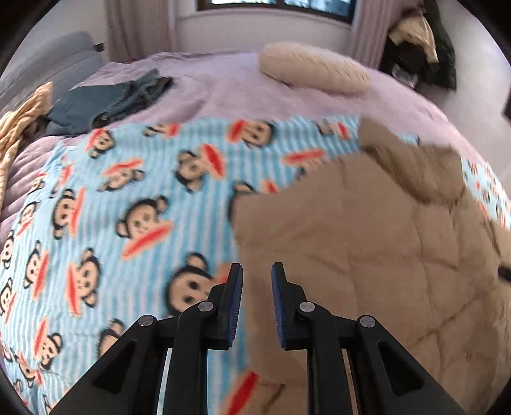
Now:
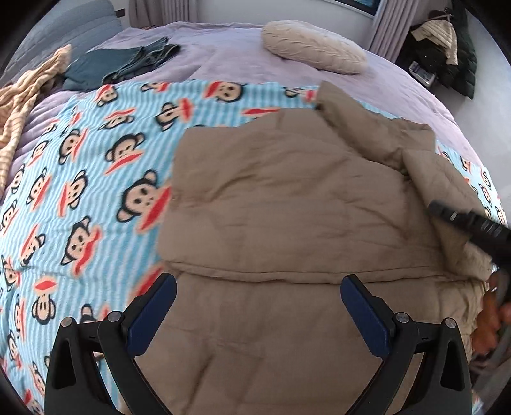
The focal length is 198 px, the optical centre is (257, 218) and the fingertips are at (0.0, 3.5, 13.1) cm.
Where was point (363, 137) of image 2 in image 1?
[417, 180]
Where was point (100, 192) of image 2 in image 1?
[126, 287]
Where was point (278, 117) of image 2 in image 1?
[340, 171]
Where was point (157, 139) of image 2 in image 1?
[188, 204]
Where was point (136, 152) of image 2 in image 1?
[162, 225]
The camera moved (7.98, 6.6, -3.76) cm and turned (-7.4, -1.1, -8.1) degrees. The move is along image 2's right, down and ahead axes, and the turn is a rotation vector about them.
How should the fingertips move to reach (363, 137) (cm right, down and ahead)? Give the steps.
In image 1: (417, 180)
Lens distortion: too large to triangulate
Depth by eye ≈ 22.4 cm
Right of the camera ≈ 14.4 cm
Down from the camera ≈ -10.9 cm
From the fingertips = (right, down, depth) - fingertips = (14.4, -10.9, 22.4) - (0.0, 3.5, 13.1) = (14.4, -14.4, 9.3) cm
Between the fingers? no
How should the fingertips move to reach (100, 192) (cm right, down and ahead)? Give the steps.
In image 1: (126, 287)
Lens distortion: too large to triangulate
Depth by eye ≈ 21.3 cm
Right of the camera ≈ -22.2 cm
Down from the camera ≈ -3.6 cm
From the fingertips = (right, down, depth) - fingertips = (-22.2, -3.6, 21.3) - (0.0, 3.5, 13.1) = (-22.2, -7.1, 8.2) cm
Between the fingers? no
